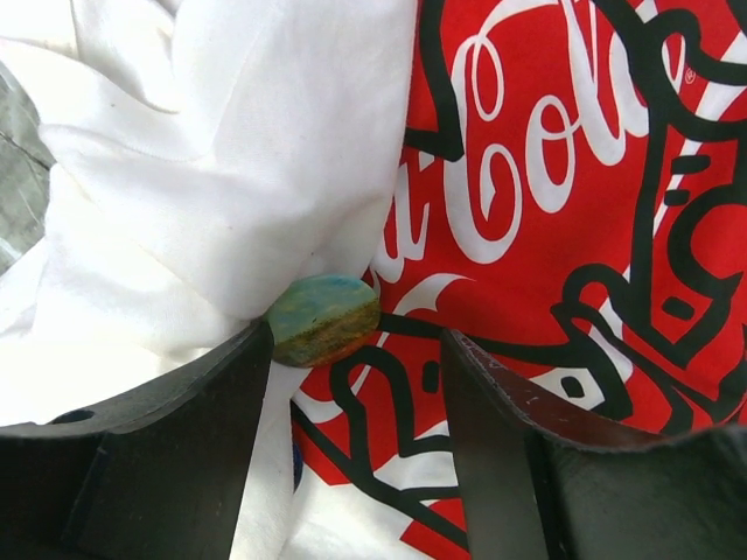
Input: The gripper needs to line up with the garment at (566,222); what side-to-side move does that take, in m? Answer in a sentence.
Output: The sideways correction needed to align the end effector with the garment at (566,222) is 0.076 m to the right.
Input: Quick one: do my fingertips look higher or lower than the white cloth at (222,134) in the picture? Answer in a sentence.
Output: In the picture, the fingertips appear lower than the white cloth at (222,134).
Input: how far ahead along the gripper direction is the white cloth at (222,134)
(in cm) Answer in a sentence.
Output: The along-axis distance from the fingertips to the white cloth at (222,134) works out to 3.5 cm.
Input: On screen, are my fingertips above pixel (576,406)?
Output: Yes.
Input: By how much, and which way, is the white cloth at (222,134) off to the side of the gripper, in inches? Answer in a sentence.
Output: The arm's lateral step to align the jaws with the white cloth at (222,134) is 1.5 in to the left.
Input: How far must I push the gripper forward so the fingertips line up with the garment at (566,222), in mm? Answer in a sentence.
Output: Moving straight along its axis, the tool tip reaches the level of the garment at (566,222) after 42 mm.
